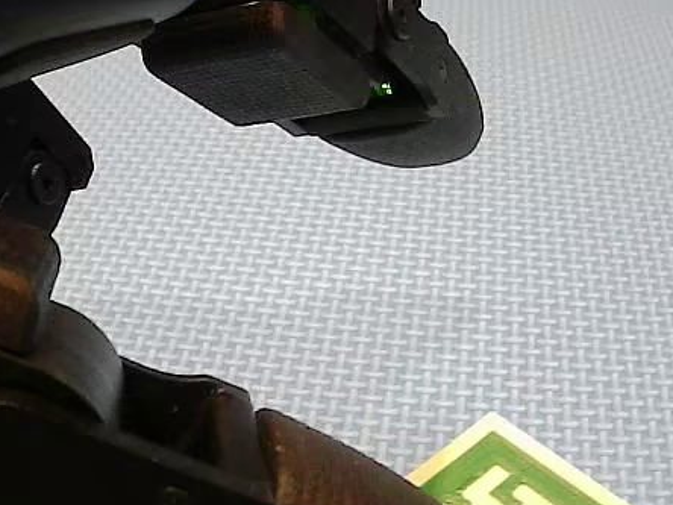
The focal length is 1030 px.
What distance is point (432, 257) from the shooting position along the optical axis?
0.272 meters

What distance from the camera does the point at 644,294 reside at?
25.8 centimetres

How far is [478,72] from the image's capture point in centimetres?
36.6

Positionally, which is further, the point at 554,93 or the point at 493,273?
the point at 554,93

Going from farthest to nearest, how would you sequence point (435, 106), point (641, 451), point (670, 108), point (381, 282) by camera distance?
point (670, 108), point (381, 282), point (641, 451), point (435, 106)

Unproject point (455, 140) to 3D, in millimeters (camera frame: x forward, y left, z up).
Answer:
(153, -18, 17)

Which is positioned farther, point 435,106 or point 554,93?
point 554,93

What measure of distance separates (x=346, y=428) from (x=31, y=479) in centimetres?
14.8

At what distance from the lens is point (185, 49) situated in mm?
122

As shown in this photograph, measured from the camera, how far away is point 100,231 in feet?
0.942

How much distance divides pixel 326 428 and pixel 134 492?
145mm

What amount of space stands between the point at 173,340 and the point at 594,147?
0.502 ft

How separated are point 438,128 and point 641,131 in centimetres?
20.3

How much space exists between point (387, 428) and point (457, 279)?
0.186 feet

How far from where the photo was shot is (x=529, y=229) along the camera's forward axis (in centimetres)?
28.3

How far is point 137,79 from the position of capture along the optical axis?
368mm

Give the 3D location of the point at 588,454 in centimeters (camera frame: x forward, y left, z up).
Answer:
(21.3, -5.5, -4.3)

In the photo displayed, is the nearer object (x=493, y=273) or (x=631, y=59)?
(x=493, y=273)

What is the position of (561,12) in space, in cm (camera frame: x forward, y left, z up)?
(41.5, -9.6, 10.3)

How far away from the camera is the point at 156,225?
0.288 metres

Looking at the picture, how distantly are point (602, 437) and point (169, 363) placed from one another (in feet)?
0.335

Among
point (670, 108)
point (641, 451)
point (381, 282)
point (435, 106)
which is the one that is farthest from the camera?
point (670, 108)

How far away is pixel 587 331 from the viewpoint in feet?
0.810
